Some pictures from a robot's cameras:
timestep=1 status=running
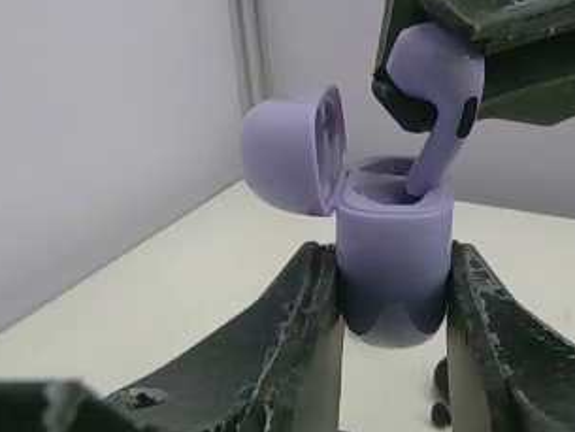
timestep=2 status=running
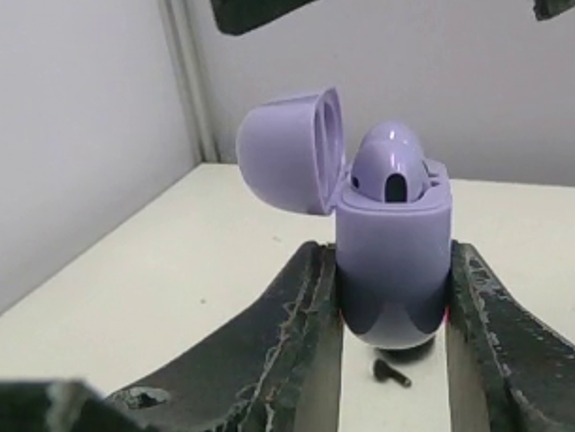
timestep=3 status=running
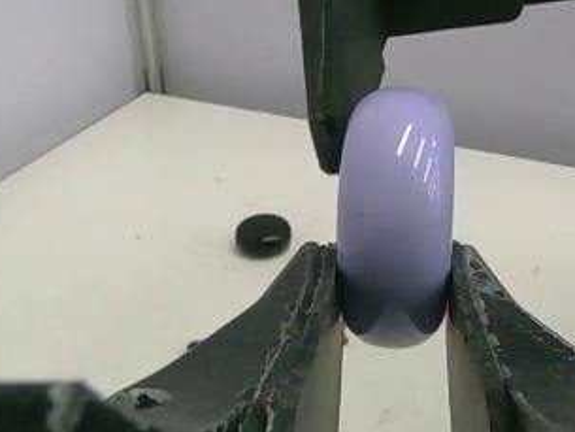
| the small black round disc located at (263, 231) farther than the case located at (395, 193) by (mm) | 538 |
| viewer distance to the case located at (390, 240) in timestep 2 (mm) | 121 |
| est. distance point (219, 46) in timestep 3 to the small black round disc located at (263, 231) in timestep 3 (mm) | 375 |
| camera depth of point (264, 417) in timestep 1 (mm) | 72 |
